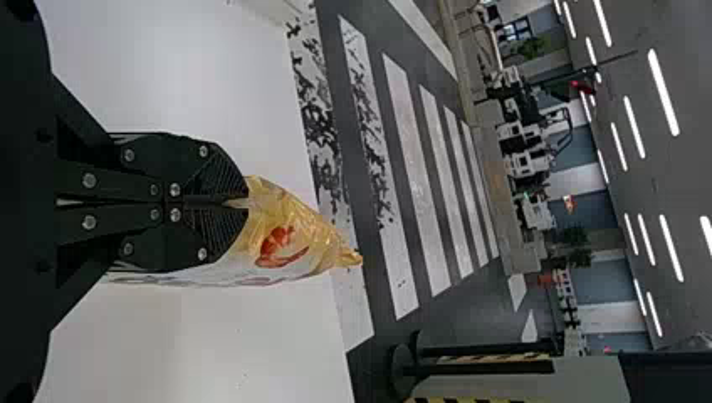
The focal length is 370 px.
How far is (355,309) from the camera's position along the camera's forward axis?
6.656ft

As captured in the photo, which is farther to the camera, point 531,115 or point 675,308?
point 531,115

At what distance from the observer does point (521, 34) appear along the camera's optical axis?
45.131 ft

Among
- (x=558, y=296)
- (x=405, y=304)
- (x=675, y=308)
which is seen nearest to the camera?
(x=405, y=304)

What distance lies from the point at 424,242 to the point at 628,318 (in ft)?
42.48

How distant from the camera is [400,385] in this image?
2.21m

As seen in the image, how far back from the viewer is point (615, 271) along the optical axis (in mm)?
12602

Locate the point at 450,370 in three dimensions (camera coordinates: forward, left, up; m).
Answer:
(2.089, -0.513, -0.981)

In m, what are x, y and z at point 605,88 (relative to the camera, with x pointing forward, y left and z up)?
(8.730, -5.880, 2.702)

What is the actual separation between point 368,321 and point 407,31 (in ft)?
11.49

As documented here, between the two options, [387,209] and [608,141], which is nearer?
[387,209]

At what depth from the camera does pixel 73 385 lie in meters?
0.30

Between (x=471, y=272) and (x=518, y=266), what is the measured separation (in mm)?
2279

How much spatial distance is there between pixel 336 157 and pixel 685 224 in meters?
6.20

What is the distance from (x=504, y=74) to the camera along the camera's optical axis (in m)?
8.16

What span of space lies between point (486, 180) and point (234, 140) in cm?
641.5

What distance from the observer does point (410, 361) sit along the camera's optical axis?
92.73 inches

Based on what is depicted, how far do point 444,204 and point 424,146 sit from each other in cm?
66.9

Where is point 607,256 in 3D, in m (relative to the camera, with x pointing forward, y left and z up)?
(12.760, -8.647, -1.982)

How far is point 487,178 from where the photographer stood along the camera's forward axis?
258.65 inches

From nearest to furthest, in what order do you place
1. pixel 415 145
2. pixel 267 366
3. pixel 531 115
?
pixel 267 366
pixel 415 145
pixel 531 115

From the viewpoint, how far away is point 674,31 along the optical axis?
14.012 feet

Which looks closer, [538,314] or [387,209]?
[387,209]
